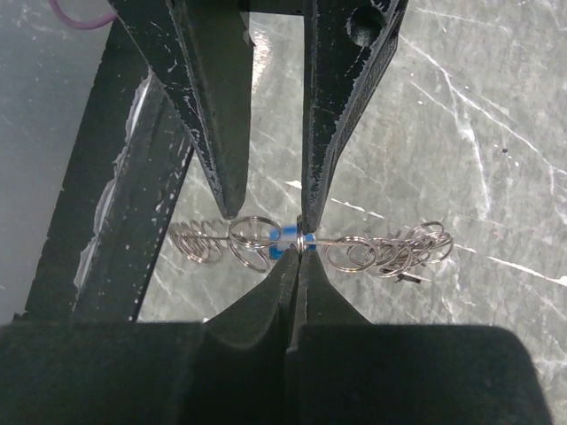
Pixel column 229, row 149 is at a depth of 12.9 centimetres.
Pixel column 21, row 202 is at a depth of 43.2 centimetres.
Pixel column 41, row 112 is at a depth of 42.3 centimetres.
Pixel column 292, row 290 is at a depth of 10.0 centimetres.
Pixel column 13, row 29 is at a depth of 42.0 centimetres.
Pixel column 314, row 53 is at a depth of 9.1 centimetres.
